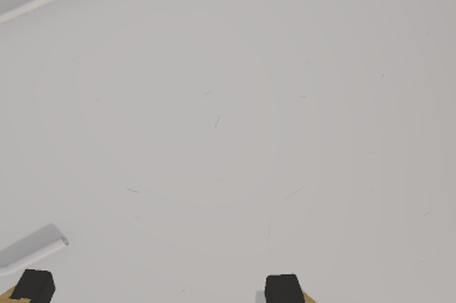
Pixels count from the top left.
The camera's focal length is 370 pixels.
Before grasping the surface at column 432, row 25, does the gripper need to go left? Yes or no? Answer: No.
How far must the jaws travel forward to reach the level of the surface at column 432, row 25 (centimeters)? Number only. Answer: 12.8
Along the gripper frame's vertical axis, how far is the surface at column 432, row 25 from where the gripper points (centimeters)? Number only. Use signs: + is up. Answer: 7.8
